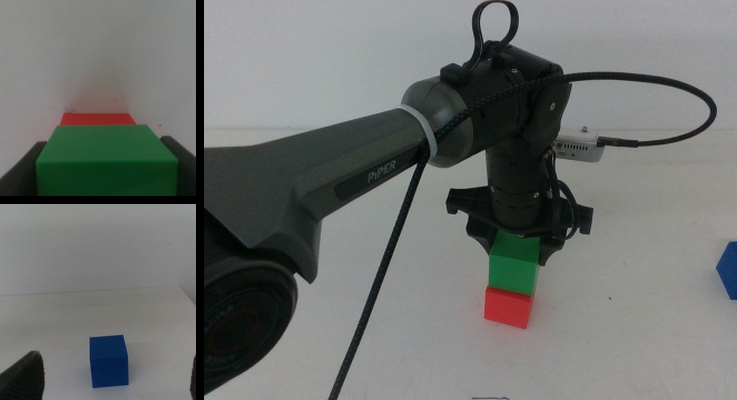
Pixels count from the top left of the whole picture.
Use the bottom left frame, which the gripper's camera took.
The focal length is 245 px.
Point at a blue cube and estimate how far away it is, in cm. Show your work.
Pixel: (108, 359)
Edges: (107, 336), (111, 386)
Apparent size = √((111 - 107)² + (386 - 336)²) = 50 px
Physical size ≈ 6.9 cm
Distance = focal length × physical size / apparent size = 245 × 6.9 / 50 = 33.8 cm
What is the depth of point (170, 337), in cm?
43.7
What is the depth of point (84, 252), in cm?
62.0
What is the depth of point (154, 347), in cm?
41.1
